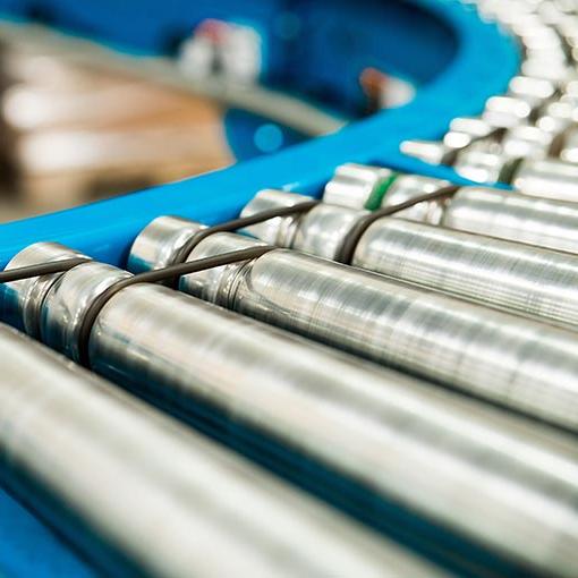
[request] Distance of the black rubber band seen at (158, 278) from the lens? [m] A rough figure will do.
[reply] ~0.61 m
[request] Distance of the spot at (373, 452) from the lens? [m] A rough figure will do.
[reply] ~0.50 m
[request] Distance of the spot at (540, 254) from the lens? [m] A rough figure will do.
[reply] ~0.63 m
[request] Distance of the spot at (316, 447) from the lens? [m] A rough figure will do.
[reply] ~0.52 m
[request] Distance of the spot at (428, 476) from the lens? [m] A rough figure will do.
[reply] ~0.49 m
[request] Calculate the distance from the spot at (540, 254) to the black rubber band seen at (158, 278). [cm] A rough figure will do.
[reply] ~19 cm
